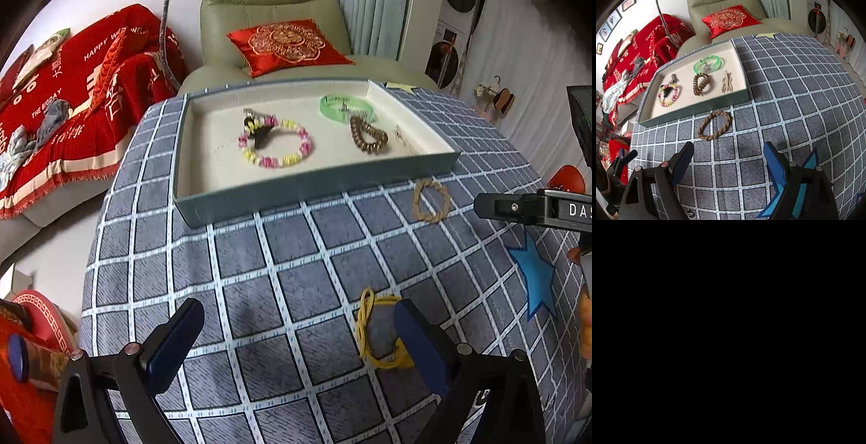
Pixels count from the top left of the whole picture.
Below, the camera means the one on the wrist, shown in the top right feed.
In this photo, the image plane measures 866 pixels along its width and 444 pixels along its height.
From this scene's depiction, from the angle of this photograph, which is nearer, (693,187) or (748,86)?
(693,187)

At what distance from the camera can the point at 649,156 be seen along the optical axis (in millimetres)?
192

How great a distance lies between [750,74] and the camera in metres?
0.208

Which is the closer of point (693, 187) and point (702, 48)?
point (693, 187)

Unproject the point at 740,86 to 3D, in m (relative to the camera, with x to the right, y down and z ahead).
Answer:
(0.026, -0.059, 0.200)

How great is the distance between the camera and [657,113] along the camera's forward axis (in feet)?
0.787

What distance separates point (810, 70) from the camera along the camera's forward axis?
6.82 inches

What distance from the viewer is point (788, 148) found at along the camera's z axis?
0.130m

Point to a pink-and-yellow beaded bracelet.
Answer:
[668, 96]

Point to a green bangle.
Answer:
(708,65)

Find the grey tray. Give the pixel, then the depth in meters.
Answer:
(697, 108), 0.181 meters

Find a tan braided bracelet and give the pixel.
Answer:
[715,125]

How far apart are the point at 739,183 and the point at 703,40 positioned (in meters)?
0.806

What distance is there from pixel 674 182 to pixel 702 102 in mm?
128

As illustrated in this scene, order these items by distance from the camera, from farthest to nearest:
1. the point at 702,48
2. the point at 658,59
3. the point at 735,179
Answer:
1. the point at 658,59
2. the point at 702,48
3. the point at 735,179

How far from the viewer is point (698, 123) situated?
0.622ft

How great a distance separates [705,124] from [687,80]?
0.499 feet

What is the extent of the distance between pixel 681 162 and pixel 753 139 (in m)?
0.108

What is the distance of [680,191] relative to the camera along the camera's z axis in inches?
5.48

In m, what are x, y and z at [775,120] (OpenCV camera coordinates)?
(0.076, 0.008, 0.153)

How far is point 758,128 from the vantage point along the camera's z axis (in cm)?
15.6

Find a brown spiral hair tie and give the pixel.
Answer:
[700,83]
